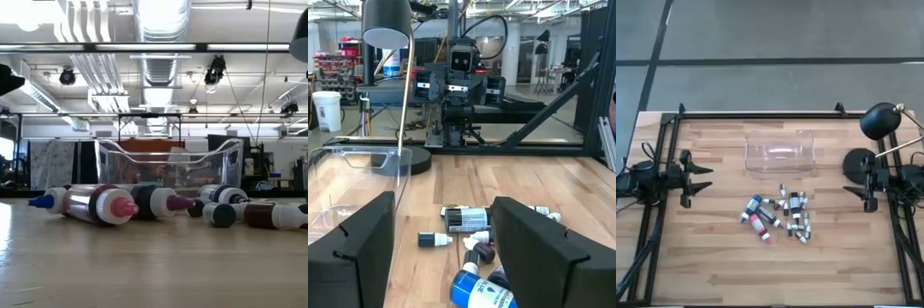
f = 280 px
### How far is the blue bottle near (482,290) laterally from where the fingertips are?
Right 0.05 metres.

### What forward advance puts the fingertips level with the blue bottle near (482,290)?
0.11 metres.

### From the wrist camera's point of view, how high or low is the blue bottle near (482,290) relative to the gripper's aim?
Down 0.15 metres.

